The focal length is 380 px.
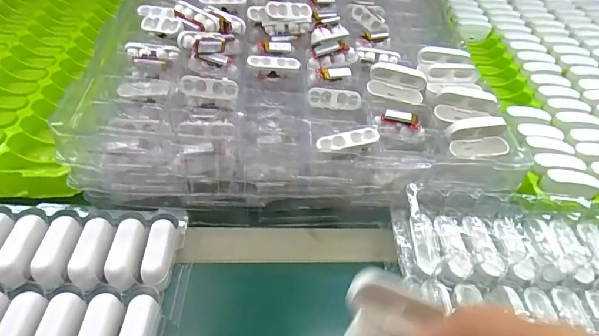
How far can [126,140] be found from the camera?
0.371m

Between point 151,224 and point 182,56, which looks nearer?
point 151,224

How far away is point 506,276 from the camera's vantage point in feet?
1.149

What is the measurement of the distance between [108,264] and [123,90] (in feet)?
0.651

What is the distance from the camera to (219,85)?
422mm

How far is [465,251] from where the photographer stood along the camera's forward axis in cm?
36.7

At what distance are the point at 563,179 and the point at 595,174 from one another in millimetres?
53

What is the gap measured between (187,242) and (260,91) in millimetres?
185

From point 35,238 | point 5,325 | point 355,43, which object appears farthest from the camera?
point 355,43

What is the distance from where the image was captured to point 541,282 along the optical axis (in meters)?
0.355

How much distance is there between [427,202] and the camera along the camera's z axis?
1.217 ft

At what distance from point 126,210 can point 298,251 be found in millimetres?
179

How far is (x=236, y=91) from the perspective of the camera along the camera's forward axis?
42.4 centimetres

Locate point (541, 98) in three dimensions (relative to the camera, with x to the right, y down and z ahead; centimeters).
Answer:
(36.0, -10.4, 57.0)

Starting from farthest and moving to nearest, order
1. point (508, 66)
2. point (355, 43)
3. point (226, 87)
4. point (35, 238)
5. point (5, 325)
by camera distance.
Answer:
1. point (508, 66)
2. point (355, 43)
3. point (226, 87)
4. point (35, 238)
5. point (5, 325)

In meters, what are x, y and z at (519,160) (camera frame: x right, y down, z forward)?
(0.218, -0.007, 0.381)

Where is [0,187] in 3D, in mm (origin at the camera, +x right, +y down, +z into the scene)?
(-308, 20, 395)

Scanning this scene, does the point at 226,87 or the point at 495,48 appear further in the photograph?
the point at 495,48

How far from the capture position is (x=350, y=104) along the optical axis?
1.471 feet

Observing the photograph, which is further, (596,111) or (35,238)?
(596,111)

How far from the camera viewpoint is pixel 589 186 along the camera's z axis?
1.474 feet

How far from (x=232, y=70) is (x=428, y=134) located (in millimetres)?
235

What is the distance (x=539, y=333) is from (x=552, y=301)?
0.220 m
